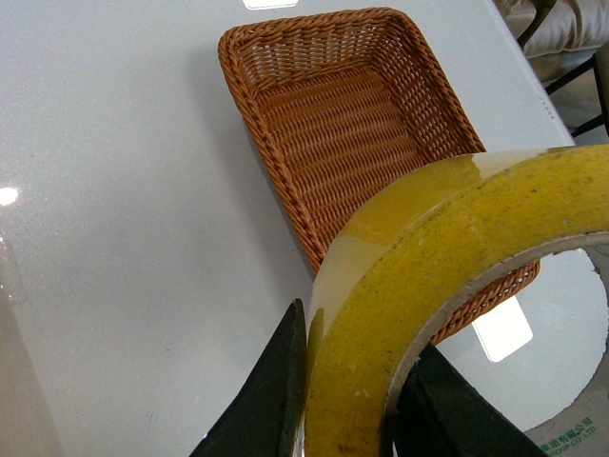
The segment joining the spot at x=90, y=98 and the tape at x=447, y=248 has a length of 403 millimetres.
From the viewpoint of this photo, the empty basket at x=333, y=125 is 424 millimetres away.
Of the spot at x=396, y=221 and the spot at x=68, y=338, the one nearer the lens is the spot at x=396, y=221.
From the viewpoint of this photo, the tape at x=447, y=248 is 64 millimetres away.
